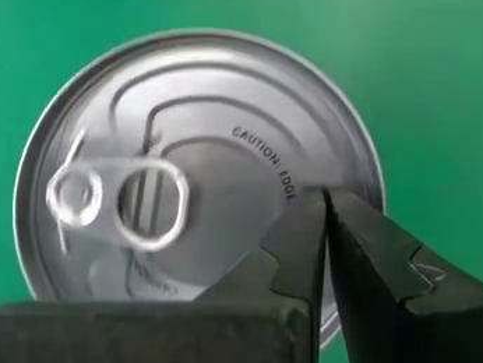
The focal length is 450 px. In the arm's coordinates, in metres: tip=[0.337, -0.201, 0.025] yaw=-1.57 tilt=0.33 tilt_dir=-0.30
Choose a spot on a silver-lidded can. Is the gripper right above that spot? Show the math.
Silver-lidded can: at (200, 182)
Where the gripper would land: (310, 188)
Error right in the picture ≈ -0.030 m
Error up in the picture ≈ 0.005 m
Picture right, in the arm's axes = (cos(yaw), sin(yaw)) = (cos(-1.57), sin(-1.57)) = (0.001, -1.000)
Picture up, in the arm's axes = (-sin(yaw), cos(yaw)) = (1.000, 0.001)
Move = error right × picture right + error up × picture up = -0.030 × (0.001, -1.000) + 0.005 × (1.000, 0.001) = (0.005, 0.030) m
Goal = tip + move = (0.337, -0.201) + (0.005, 0.030) = (0.342, -0.171) m
Length of the move = √(0.005² + 0.030²) = 0.030 m
Lined up (within 0.02 m)? 0.030 ≥ 0.02, so no
